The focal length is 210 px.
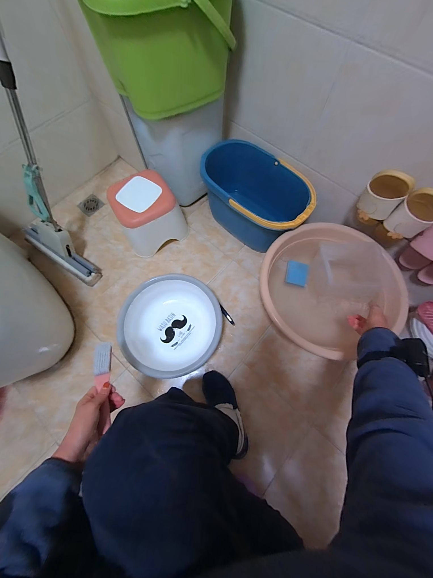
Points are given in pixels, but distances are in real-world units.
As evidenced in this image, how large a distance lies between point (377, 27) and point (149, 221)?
734 mm

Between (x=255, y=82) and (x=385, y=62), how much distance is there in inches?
14.25

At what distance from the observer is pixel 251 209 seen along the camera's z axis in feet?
3.143

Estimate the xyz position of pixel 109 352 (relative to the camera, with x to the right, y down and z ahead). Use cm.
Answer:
(-26.0, 15.5, 50.7)

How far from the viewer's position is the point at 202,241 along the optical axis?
0.931 meters

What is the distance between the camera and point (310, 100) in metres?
0.601

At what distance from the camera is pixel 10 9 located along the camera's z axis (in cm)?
58.4

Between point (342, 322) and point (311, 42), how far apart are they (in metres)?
0.792

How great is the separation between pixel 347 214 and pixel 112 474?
93.0 cm

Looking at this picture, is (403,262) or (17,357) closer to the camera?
(17,357)

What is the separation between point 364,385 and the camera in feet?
1.279

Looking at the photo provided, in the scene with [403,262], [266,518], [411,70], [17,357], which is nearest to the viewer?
[266,518]

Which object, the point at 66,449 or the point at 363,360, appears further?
the point at 363,360

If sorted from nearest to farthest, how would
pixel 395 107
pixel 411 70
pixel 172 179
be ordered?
pixel 411 70
pixel 395 107
pixel 172 179

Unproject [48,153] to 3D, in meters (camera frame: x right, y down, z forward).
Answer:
(-0.690, -0.554, 0.858)

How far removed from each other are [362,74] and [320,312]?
0.652m

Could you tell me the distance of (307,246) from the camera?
2.516 feet

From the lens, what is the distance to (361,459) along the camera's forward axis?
0.287 metres

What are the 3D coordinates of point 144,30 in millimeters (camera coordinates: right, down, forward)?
(-155, -553, 447)

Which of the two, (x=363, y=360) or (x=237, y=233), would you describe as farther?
(x=237, y=233)

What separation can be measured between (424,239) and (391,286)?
0.154 meters

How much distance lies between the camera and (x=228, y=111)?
0.775m

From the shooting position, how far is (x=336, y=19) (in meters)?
0.467
